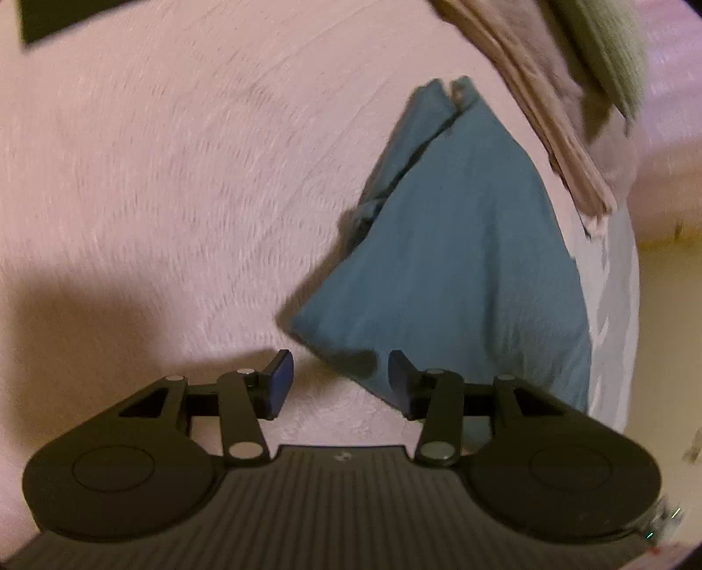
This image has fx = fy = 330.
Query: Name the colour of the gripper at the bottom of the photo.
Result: Black
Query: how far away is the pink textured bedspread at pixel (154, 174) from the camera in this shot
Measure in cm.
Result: 13.1
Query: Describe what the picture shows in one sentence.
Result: A folded teal piece of fabric lies on a pink textured bedspread in front of a black gripper, with pillows or cushions at the upper right.
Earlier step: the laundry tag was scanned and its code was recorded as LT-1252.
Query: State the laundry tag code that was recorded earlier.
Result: The recorded laundry tag code was LT-1252.
